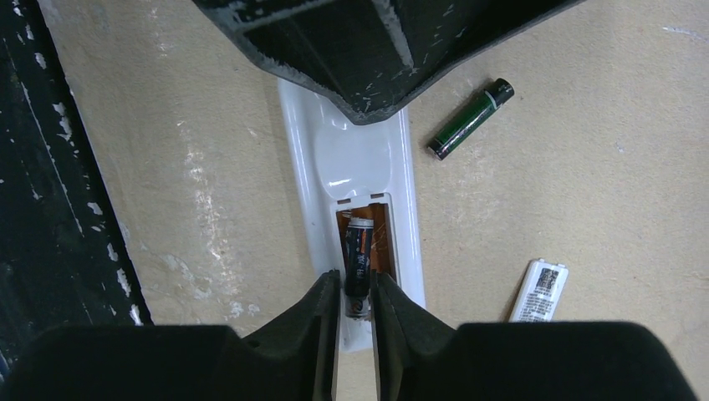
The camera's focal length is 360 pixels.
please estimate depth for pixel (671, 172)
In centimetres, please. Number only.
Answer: 18.8
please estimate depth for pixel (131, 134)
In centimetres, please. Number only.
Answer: 14.6
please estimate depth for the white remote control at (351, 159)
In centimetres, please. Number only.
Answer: 14.0
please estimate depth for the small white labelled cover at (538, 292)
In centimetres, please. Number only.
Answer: 19.3
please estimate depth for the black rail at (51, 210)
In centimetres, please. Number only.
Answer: 14.7
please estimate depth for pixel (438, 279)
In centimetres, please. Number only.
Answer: 18.6
